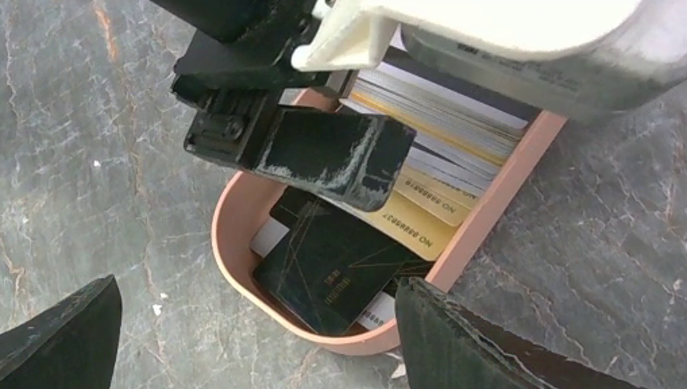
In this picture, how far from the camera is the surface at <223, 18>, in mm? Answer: About 147 millimeters.
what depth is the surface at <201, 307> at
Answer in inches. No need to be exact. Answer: About 11 inches.
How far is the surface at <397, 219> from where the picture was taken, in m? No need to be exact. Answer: About 0.25 meters.
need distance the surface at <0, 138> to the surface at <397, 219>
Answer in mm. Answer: About 295 millimeters.
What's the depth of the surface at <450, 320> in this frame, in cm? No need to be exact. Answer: About 11 centimeters.
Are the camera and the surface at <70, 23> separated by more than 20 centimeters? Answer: Yes.
